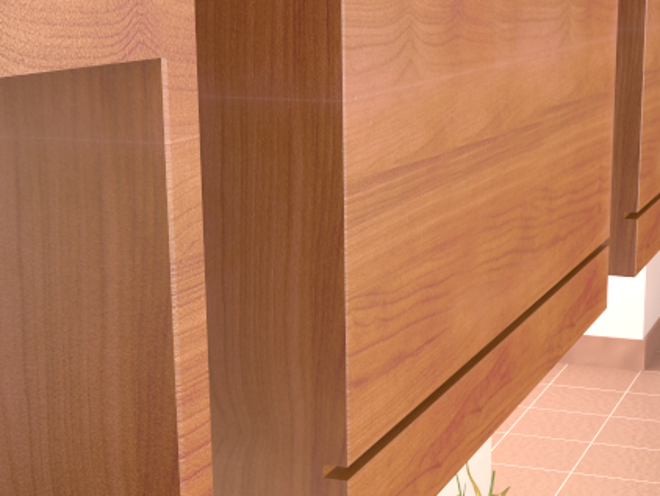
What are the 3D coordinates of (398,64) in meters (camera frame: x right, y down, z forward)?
(0.05, -0.13, 1.01)

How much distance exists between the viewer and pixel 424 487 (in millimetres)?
1128

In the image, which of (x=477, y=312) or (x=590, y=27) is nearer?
(x=477, y=312)

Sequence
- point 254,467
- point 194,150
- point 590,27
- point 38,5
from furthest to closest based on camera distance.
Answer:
point 590,27 > point 254,467 > point 194,150 > point 38,5

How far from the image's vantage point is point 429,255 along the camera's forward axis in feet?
3.61

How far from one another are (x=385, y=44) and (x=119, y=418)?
1.19 feet

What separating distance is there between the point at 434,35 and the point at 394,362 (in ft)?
0.83

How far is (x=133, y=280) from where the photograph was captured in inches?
28.7

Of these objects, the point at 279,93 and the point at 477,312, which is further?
the point at 477,312

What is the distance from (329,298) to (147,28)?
314 mm

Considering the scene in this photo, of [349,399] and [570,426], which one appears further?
[570,426]

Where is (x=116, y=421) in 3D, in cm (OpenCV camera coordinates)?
(-11, 9, 75)

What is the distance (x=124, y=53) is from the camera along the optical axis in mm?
662

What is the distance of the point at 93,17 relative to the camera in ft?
2.09

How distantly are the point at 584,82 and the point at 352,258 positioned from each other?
71cm

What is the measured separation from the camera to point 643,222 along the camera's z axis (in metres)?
2.01

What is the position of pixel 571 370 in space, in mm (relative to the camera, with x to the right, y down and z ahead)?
(761, 384, 4319)

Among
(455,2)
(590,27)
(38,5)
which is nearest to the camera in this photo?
(38,5)

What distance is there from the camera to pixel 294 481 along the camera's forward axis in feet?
3.23

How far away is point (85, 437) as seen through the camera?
759 mm

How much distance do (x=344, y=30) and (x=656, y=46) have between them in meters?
1.19

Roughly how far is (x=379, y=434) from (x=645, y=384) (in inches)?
129

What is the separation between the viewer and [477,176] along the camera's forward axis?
121 cm
